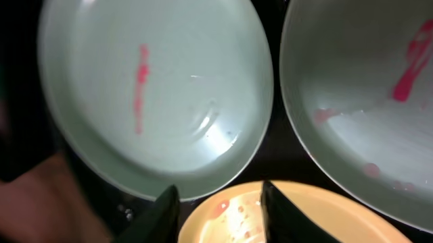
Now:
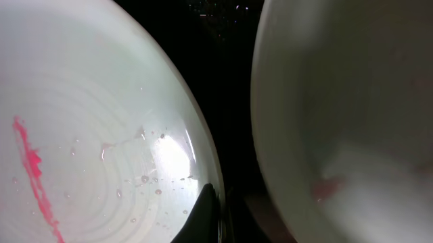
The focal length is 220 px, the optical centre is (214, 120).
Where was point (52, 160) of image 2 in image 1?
[147, 96]
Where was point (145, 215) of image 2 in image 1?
[203, 132]
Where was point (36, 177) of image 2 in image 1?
[136, 107]
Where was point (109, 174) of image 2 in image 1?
[182, 104]
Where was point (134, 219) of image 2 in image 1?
[195, 135]
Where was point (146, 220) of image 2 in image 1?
[203, 135]
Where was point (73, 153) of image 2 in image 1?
[161, 90]
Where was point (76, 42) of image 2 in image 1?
[171, 20]
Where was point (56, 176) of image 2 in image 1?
[148, 106]
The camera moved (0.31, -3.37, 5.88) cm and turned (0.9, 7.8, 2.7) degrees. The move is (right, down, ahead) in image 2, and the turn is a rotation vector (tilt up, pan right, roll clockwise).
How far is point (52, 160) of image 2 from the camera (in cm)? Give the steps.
Match in image 1: (147, 96)
Lens distortion: small
With the camera's turn undone = (147, 96) rotated by (-0.9, -7.8, -2.7) degrees = (112, 102)
Parallax in x = 112 - 52 = 60 px
Pixels from centre = 112 - 214 = -102 px
Depth = (focal length * move right - pixels from centre * move ahead) / parallax = (220 * 0.31 - (-102) * 5.88) / 60 = (68.2 - (-599.76)) / 60 = 667.96 / 60 = 11.1 cm
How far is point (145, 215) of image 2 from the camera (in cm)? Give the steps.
Match in image 1: (203, 132)
Lens distortion: small
With the camera's turn undone = (203, 132) rotated by (-0.9, -7.8, -2.7) degrees = (173, 137)
Parallax in y = 137 - 215 = -78 px
Pixels from centre = 137 - 120 = 17 px
Depth = (focal length * move down - pixels from centre * move ahead) / parallax = (220 * (-3.37) - 17 * 5.88) / (-78) = (-741.4 - 99.96) / (-78) = -841.36 / (-78) = 10.8 cm
